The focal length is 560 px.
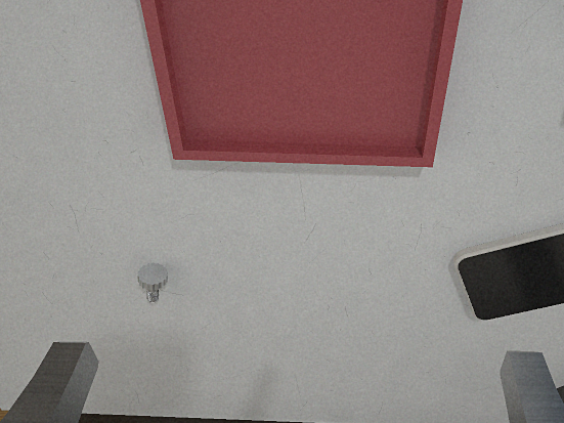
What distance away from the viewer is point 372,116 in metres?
0.29

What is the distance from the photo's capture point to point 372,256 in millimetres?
369

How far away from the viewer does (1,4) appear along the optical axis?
10.90 inches

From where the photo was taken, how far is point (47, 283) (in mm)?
414

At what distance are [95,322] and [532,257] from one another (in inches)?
12.68

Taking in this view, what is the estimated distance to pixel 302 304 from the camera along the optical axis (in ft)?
1.34

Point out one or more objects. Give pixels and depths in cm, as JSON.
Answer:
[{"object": "bolt", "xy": [153, 280], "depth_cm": 38.0}]

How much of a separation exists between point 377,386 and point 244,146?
27.2cm

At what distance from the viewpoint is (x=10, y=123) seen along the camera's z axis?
323 millimetres

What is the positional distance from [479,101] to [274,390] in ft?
1.04

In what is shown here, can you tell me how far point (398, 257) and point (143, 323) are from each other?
0.20 metres

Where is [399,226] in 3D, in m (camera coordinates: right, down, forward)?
(0.075, 0.010, 0.349)

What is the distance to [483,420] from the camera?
19.83 inches

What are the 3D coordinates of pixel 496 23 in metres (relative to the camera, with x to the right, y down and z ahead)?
(0.102, -0.089, 0.257)

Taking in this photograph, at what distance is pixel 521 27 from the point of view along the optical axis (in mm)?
257
